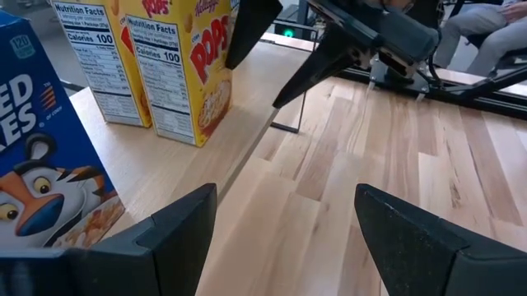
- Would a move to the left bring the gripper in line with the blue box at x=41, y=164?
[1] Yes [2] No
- [1] Yes
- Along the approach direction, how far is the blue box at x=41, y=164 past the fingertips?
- 0.007m
